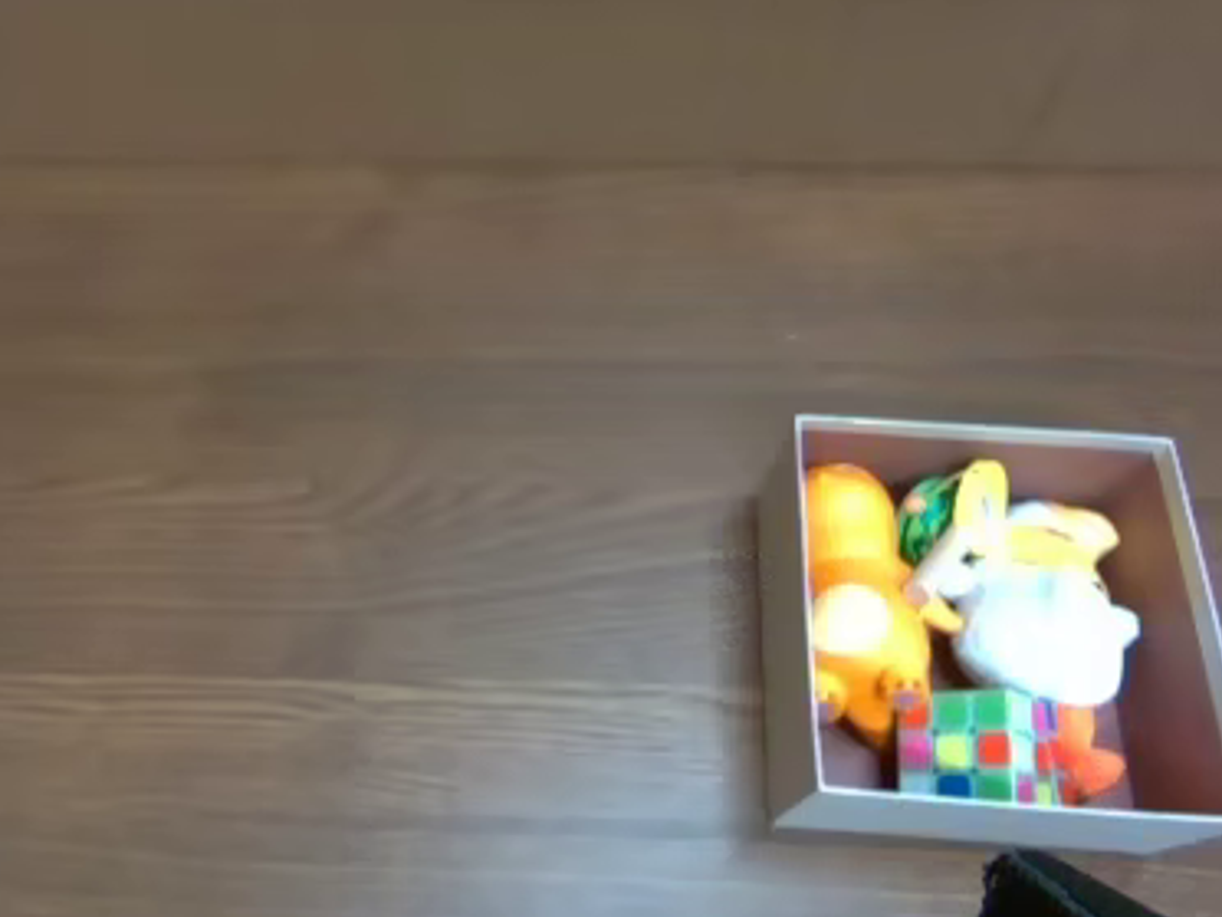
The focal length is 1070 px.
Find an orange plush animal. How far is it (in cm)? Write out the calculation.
Location: (872, 655)
Opposite edges: (859, 469), (877, 748)
Apparent size = √((877 - 859)² + (748 - 469)²) = 280 px
Actual size ≈ 14.4 cm
Depth = focal length × actual size / apparent size = 1070 × 14.4 / 280 = 55.0 cm
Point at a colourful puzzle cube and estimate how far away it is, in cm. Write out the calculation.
Location: (973, 737)
Opposite edges: (980, 691), (980, 800)
Apparent size = 800 - 691 = 109 px
Actual size ≈ 5.0 cm
Depth = focal length × actual size / apparent size = 1070 × 5.0 / 109 = 49.1 cm
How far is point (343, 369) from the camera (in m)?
0.672
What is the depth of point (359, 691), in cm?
58.0
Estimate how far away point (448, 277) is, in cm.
70.3
